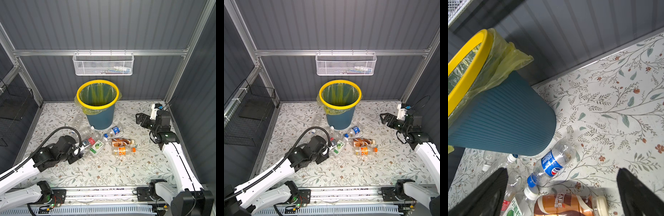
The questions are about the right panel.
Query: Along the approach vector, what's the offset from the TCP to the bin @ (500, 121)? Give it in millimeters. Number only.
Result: 157
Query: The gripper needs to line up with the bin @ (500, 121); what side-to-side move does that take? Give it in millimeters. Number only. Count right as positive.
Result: -130
